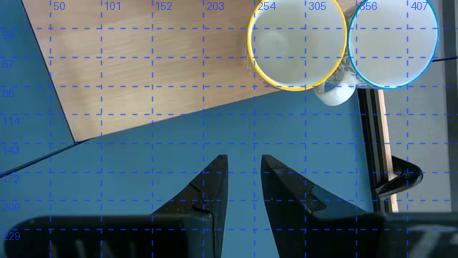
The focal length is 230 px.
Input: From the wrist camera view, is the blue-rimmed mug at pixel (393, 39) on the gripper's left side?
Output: Nope.
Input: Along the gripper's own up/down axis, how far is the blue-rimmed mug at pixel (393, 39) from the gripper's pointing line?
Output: 5.8 centimetres up in the wrist view.
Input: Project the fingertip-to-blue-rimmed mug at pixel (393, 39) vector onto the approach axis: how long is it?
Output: Estimated 12.8 centimetres.
